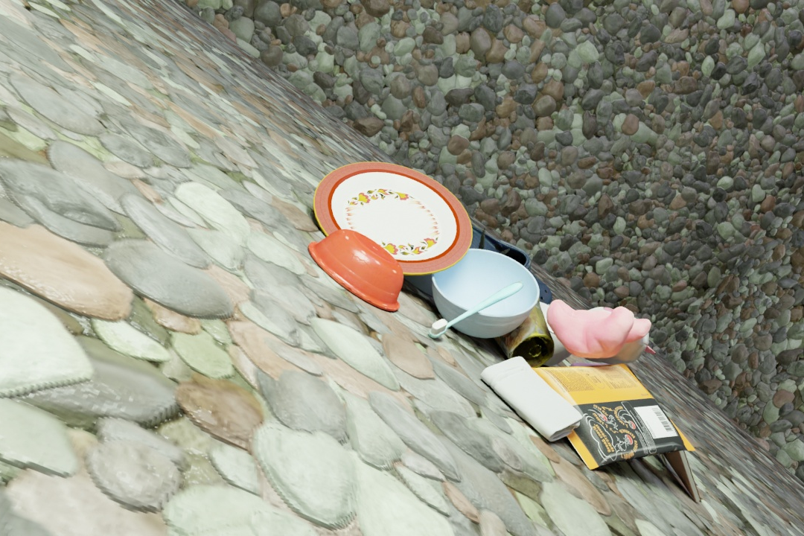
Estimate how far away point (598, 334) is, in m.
0.976
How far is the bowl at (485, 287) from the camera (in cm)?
95.6
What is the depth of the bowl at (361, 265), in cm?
81.1
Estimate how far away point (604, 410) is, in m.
0.888
